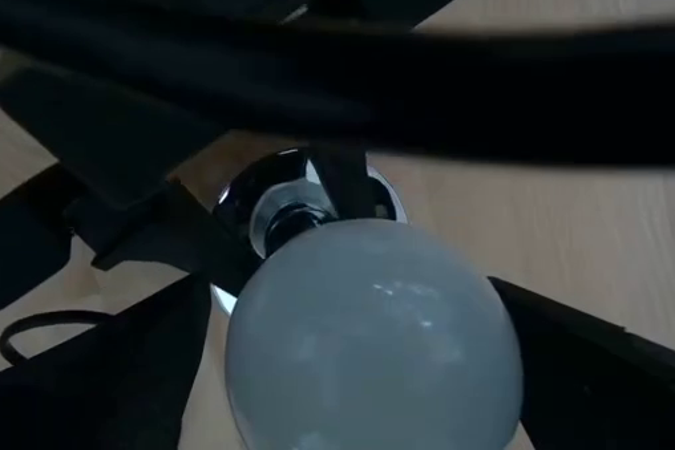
What's the spacing between the jaw tips and the bulb in inches? Just the number.
Answer: 1.4
